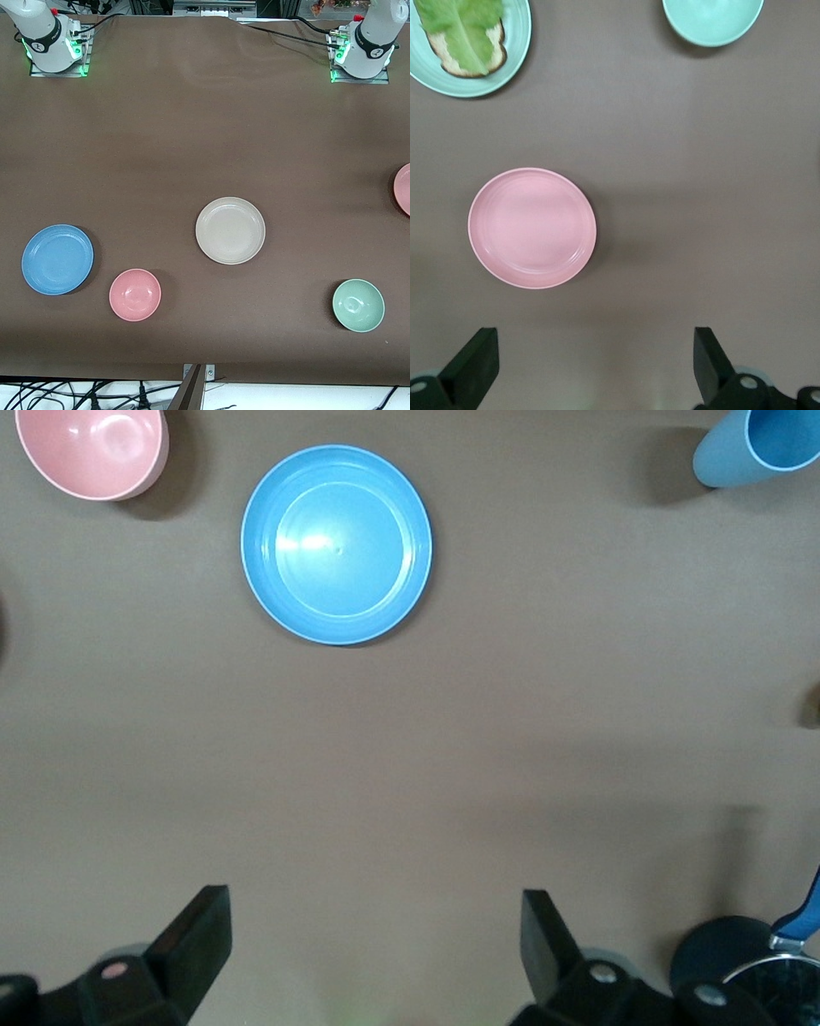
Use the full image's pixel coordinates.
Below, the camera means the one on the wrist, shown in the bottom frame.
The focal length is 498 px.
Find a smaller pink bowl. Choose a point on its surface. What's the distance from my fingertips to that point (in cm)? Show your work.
Where the fingertips would meet: pixel (380, 900), depth ~ 16.4 cm
Smaller pink bowl: pixel (90, 451), depth ~ 50.6 cm
Forward = object depth - fingertip depth = 50.6 - 16.4 = 34.2 cm
Right of the fingertips ~ -32.2 cm
Down from the fingertips ~ -33.6 cm
Total distance = sqrt(forward**2 + right**2 + down**2) = sqrt(34.2**2 + (-32.2)**2 + (-33.6)**2) = 57.8 cm
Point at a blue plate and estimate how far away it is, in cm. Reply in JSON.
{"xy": [337, 542], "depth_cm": 53.0}
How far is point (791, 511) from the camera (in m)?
0.530
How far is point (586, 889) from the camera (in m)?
0.619
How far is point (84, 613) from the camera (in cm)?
55.1
